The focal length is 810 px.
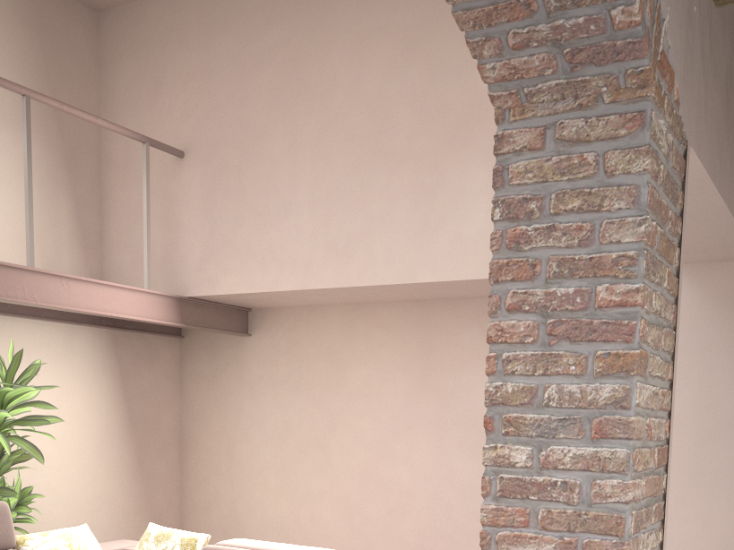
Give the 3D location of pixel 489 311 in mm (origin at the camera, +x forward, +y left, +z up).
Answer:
(2147, -317, -91)

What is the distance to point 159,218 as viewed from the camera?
611cm

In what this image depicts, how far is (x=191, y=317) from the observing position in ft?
19.5

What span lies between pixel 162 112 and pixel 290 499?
2.84 metres

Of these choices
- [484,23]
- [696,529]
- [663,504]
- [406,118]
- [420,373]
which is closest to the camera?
[484,23]

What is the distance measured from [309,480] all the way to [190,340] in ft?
5.22

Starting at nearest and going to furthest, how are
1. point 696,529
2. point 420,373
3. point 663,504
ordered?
point 663,504 → point 696,529 → point 420,373

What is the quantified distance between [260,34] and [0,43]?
5.44 feet

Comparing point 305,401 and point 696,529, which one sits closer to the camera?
point 696,529

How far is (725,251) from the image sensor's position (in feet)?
12.3

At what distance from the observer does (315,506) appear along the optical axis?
590cm

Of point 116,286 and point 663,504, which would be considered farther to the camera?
point 116,286

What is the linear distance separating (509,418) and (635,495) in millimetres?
374

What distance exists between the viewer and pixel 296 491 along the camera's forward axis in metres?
6.01

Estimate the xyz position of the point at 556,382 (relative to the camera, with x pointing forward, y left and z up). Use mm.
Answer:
(2021, -474, -260)

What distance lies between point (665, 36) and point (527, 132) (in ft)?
1.23

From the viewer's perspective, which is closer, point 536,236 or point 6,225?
point 536,236

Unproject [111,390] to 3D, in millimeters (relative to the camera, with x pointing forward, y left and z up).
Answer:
(6142, 1898, -846)

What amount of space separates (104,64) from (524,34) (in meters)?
5.13

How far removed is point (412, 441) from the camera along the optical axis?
5556 millimetres

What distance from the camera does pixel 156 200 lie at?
6141 millimetres

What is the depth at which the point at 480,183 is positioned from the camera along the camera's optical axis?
15.8ft

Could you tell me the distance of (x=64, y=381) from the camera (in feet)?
19.0
